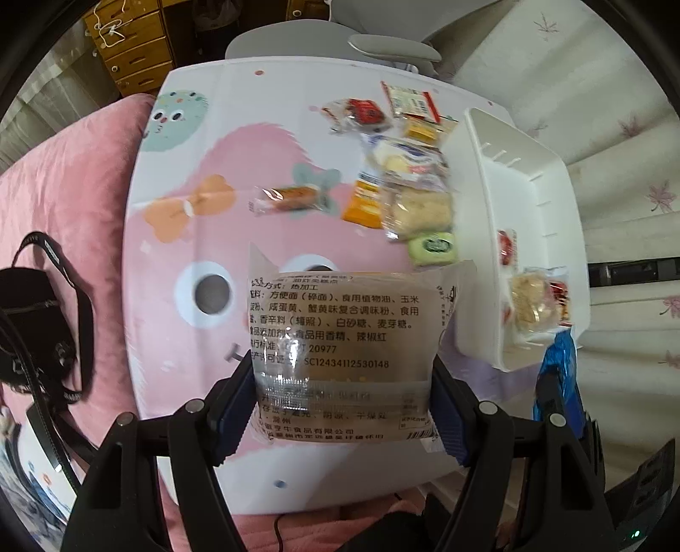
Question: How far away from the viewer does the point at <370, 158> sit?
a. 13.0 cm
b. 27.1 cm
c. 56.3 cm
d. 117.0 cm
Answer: b. 27.1 cm

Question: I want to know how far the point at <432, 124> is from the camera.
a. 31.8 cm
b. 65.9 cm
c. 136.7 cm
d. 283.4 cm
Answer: a. 31.8 cm

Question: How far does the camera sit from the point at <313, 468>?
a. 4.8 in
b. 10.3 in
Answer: b. 10.3 in

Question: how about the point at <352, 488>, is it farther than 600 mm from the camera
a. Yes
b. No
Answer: b. No

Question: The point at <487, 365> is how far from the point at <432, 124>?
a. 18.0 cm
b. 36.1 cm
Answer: b. 36.1 cm

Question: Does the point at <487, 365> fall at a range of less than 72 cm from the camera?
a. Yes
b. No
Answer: a. Yes

